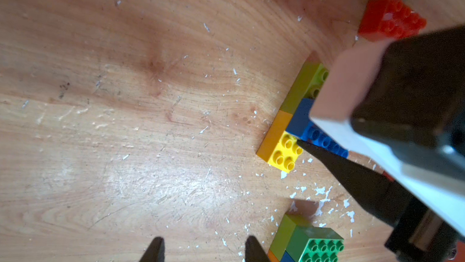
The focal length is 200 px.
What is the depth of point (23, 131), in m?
0.130
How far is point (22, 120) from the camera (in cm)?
12.9
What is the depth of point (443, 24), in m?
0.254
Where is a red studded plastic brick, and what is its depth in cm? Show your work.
Location: (389, 19)
Edges: (362, 19), (419, 15)
Span in the image = √((419 − 362)² + (19 − 15)²) = 57 px
Actual span ≈ 5.4 cm
Distance = focal length × actual span / span in the image = 200 × 5.4 / 57 = 18.9 cm
